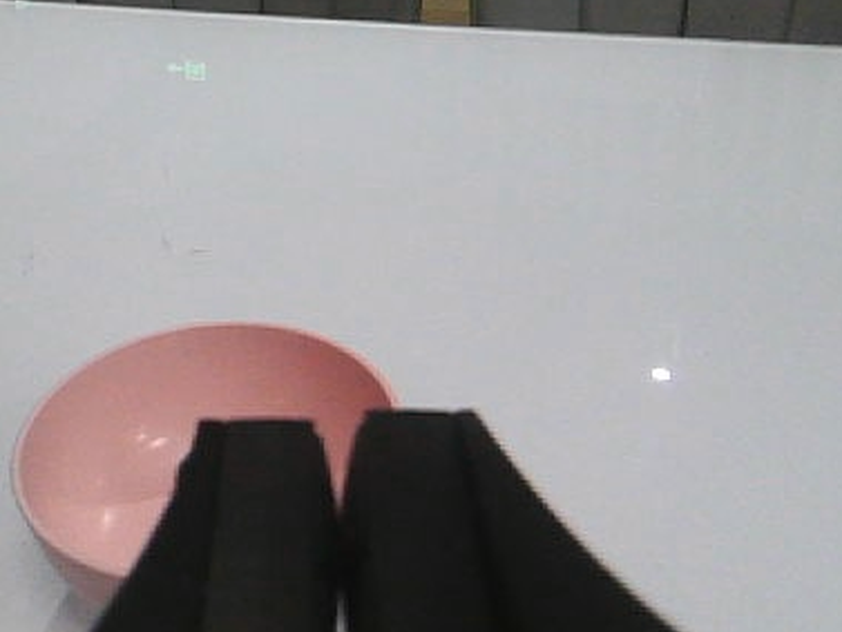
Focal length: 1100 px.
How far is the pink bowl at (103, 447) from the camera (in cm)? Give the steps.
True span ≈ 13.0 cm
Opposite edges: (26, 513), (360, 357)
Span in pixels = sqrt((360 - 26)^2 + (513 - 357)^2) = 369 px
Distance from the camera = focal length * true span / span in pixels = 1100 * 13.0 / 369 = 38.8 cm
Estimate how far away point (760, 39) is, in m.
1.233
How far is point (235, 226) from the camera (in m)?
0.633
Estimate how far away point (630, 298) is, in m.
0.555
